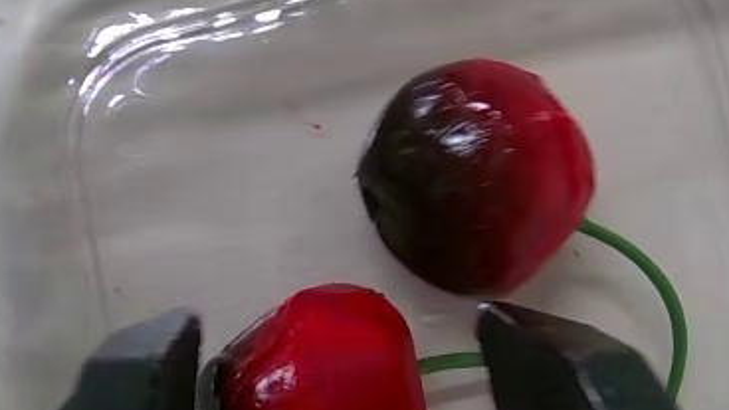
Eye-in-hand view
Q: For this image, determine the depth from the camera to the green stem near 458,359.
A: 11.9 cm
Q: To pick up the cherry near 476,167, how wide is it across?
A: 3.1 cm
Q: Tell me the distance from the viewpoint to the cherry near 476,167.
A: 10.5 cm
